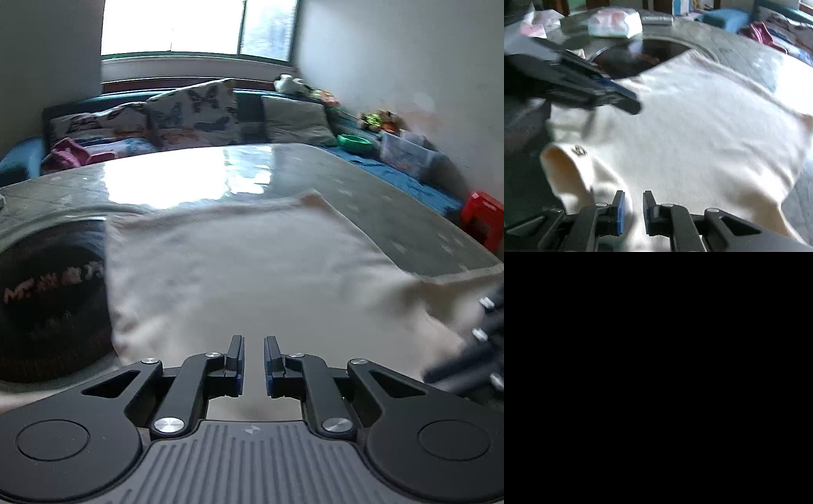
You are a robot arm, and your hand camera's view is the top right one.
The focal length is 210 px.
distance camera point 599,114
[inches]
approximately 10.7in
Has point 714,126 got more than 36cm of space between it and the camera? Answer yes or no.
no
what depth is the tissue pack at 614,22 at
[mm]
approximately 467mm
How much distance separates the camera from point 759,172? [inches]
approximately 8.3in
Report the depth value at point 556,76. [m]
approximately 0.161m
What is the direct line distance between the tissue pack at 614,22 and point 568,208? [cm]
approximately 45.2cm
